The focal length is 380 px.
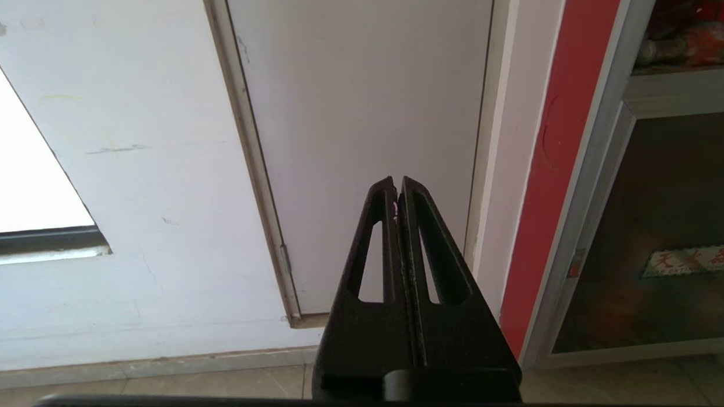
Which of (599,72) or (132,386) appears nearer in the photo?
(599,72)

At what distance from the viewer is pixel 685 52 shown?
0.66 m

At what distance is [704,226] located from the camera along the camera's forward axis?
0.81 metres

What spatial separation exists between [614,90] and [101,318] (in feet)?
5.14

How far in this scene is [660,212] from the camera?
30.74 inches

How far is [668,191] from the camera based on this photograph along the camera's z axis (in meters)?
0.75

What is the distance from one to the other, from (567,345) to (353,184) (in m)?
0.74

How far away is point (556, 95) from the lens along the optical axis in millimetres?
783

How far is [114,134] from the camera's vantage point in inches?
35.19

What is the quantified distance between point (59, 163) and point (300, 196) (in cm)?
59.4

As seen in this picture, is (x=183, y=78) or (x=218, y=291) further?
(x=218, y=291)

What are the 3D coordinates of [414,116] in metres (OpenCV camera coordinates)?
(0.125, -0.203, 0.893)

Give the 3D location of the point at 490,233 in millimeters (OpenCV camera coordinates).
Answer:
(353, 82, 1039)

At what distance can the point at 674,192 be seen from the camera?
0.75 metres

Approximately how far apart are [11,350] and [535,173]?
6.116ft

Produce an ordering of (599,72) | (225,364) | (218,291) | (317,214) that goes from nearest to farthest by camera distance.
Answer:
(599,72)
(317,214)
(218,291)
(225,364)

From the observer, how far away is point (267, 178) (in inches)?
39.19

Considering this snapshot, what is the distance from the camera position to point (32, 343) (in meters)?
1.37

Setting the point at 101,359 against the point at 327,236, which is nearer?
the point at 327,236

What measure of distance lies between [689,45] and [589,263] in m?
0.46

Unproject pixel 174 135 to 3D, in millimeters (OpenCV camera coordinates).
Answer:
(-439, -159, 897)

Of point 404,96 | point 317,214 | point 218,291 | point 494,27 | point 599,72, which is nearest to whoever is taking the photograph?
point 599,72

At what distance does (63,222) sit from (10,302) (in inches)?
15.35
